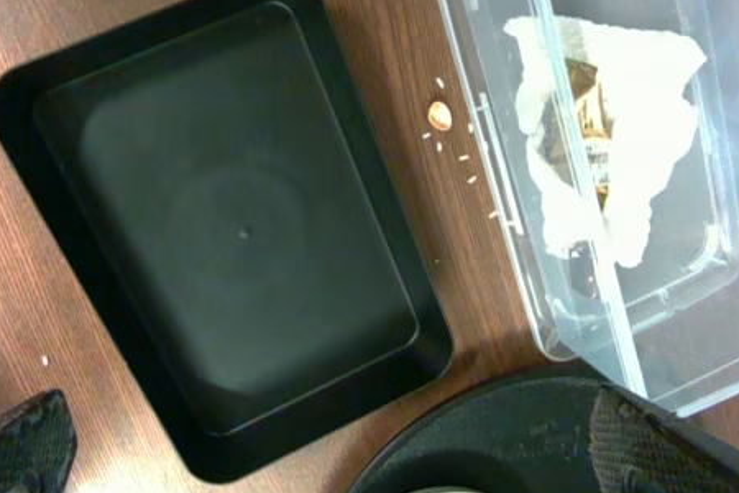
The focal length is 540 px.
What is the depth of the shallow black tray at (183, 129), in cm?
33.7
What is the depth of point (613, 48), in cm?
36.3
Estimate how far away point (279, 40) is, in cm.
33.1
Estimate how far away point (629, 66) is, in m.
0.36
